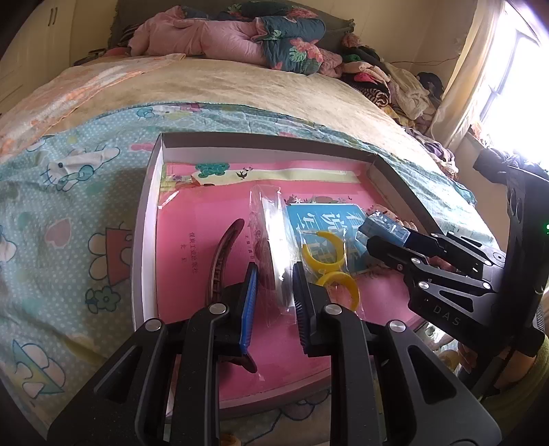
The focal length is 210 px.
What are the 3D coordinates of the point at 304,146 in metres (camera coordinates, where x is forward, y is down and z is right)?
(0.247, -0.088, 0.037)

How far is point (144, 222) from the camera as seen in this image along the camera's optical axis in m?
0.12

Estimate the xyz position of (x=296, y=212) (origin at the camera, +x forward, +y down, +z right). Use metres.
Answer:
(0.199, -0.006, 0.022)

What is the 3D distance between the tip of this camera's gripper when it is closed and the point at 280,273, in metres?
0.02

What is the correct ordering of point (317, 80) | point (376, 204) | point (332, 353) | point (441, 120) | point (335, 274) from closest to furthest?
point (332, 353) < point (335, 274) < point (376, 204) < point (317, 80) < point (441, 120)

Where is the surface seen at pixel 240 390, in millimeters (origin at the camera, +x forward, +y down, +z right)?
(92, 100, -20)

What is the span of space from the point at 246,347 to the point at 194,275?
0.269 feet

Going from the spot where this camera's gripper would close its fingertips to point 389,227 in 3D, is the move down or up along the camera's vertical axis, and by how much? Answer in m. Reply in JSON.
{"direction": "up", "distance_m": 0.027}

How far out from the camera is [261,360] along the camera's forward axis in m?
0.11

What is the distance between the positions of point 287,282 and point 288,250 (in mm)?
20

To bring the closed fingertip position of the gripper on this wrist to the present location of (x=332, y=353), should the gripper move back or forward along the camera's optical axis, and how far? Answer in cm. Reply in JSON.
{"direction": "back", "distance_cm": 6.6}

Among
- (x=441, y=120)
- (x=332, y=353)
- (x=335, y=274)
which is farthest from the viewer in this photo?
(x=441, y=120)

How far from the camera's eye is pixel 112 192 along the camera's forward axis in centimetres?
15.5

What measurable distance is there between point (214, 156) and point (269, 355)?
0.639 feet

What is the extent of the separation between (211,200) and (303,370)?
0.15 metres

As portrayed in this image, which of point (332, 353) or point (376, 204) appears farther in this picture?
point (376, 204)

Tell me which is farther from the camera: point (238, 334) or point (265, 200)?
point (265, 200)

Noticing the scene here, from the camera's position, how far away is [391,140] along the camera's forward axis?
1.746ft

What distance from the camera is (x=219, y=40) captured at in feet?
2.33

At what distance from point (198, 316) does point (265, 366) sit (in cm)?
6.8

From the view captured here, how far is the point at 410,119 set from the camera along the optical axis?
1.30 m

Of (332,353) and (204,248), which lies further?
(204,248)

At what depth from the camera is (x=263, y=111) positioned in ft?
1.12

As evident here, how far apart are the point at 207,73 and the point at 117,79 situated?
0.29 meters

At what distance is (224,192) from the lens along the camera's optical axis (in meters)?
0.20

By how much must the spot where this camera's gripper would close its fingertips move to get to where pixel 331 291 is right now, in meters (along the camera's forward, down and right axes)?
(0.020, 0.021, 0.044)

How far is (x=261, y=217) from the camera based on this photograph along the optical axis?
127 mm
